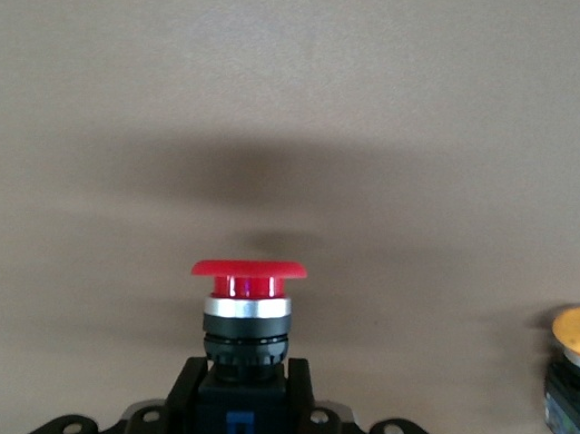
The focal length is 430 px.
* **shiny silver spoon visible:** No.
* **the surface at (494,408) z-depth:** 9.9 inches.
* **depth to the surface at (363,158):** 8.3 inches.
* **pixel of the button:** (243,328)
